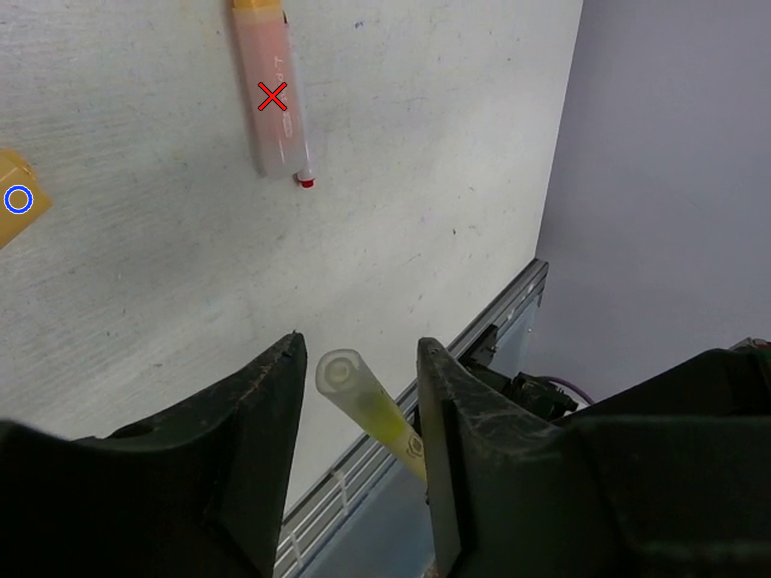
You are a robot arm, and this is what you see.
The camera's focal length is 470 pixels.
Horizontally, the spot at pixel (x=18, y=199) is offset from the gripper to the left.
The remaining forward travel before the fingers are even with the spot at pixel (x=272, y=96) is 13 centimeters.
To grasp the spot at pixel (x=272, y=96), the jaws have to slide left.
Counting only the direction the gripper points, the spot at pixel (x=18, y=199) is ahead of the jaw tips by 4 centimeters.
